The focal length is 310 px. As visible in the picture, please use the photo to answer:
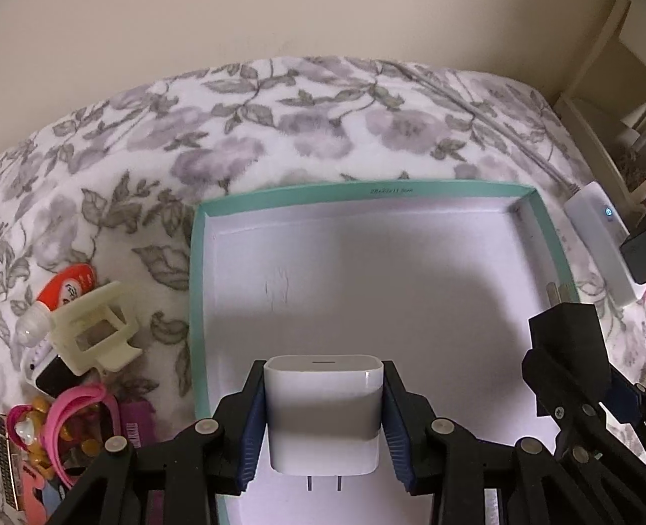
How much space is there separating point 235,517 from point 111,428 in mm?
85

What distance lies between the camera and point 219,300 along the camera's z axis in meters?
0.168

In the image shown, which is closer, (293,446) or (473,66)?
(293,446)

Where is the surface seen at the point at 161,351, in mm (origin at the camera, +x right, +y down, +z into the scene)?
(-95, 51, 157)

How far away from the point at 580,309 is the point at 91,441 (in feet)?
0.871

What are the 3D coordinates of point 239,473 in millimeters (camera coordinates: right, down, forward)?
(-21, 52, 61)

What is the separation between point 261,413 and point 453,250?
0.154 meters

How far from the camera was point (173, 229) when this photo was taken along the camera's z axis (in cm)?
18.8

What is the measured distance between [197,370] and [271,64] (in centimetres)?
29.3

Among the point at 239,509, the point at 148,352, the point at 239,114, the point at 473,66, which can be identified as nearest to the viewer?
the point at 239,509

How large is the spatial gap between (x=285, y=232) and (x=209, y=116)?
0.141 m

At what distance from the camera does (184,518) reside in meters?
0.041

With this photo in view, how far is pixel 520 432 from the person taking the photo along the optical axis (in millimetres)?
140

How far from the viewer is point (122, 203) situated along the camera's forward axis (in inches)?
7.70

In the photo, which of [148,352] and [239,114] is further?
[239,114]

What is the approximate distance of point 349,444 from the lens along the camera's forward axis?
0.093 meters

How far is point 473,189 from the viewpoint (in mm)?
185

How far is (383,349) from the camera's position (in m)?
0.161

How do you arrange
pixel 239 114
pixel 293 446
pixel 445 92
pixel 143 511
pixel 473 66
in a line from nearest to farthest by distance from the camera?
pixel 143 511
pixel 293 446
pixel 239 114
pixel 445 92
pixel 473 66

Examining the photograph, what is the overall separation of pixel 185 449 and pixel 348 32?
1.233ft

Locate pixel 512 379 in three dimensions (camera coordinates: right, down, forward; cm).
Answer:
(11.8, 7.0, 15.5)

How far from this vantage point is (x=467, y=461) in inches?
2.28
